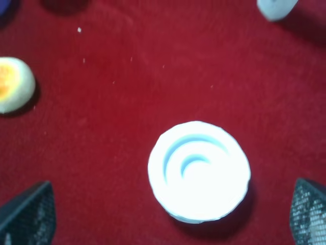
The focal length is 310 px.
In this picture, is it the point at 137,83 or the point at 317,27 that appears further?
the point at 317,27

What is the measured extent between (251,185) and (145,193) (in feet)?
0.393

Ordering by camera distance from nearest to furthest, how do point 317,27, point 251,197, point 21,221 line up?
point 21,221, point 251,197, point 317,27

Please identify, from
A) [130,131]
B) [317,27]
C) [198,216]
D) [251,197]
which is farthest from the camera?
[317,27]

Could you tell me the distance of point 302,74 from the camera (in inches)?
16.04

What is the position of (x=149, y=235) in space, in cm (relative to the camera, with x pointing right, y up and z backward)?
(-1.5, -11.9, -33.2)

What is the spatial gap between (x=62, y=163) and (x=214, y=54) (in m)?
0.240

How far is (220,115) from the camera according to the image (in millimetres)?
385

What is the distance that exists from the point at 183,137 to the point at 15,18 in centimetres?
30.3

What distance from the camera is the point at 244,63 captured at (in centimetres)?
41.3

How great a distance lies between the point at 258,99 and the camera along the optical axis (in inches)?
15.50

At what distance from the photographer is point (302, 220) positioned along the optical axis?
0.121m

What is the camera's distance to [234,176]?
1.053ft

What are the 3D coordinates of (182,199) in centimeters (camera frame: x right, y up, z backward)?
(1.9, -7.6, -31.2)

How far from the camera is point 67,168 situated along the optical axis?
36.0cm

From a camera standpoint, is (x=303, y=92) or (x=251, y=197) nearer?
(x=251, y=197)

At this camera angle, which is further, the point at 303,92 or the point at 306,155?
the point at 303,92

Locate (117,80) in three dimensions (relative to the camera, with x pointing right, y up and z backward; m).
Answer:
(-0.060, 0.057, -0.404)

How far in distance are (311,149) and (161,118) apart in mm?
182

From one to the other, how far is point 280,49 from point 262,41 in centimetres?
2.6

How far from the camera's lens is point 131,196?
0.347 meters

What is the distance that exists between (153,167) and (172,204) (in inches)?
1.70

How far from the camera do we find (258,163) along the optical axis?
0.362 meters
